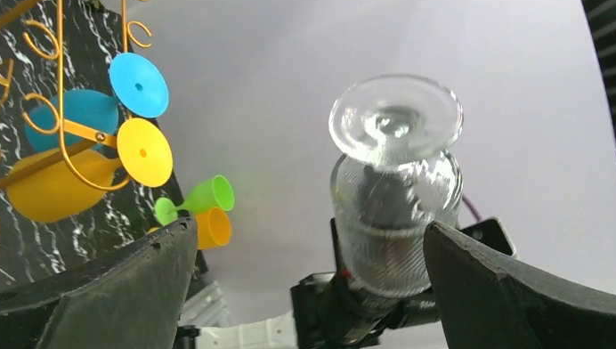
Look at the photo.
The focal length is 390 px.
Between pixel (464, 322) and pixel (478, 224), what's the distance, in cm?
I get 24.4 centimetres.
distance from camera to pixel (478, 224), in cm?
33.0 centimetres.
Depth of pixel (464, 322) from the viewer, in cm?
I'd say 10.9 centimetres.
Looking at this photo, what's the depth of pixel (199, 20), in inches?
I'd say 36.7 inches.
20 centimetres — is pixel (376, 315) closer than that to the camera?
No
